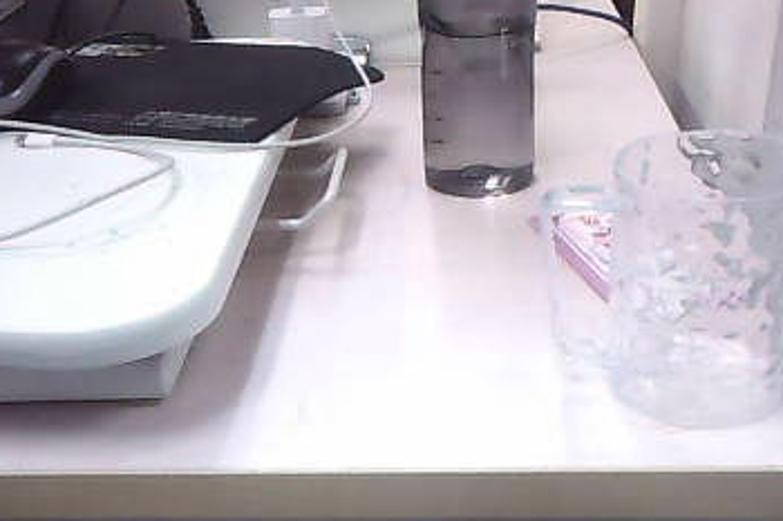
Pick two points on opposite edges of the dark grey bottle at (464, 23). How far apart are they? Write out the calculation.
Physical span ≈ 6.7 cm
Endpoints: (422, 27), (535, 17)
Span in pixels = sqrt((535 - 422)^2 + (27 - 17)^2) = 113 px
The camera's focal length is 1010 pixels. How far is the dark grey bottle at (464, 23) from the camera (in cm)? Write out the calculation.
Depth = focal length * physical span / span in pixels = 1010 * 6.7 / 113 = 59.9 cm
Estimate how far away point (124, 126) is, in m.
0.585
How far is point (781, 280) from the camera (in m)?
0.384
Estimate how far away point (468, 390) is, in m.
0.442
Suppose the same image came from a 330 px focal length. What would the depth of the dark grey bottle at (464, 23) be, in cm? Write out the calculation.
Depth = focal length * physical span / span in pixels = 330 * 6.7 / 113 = 19.6 cm
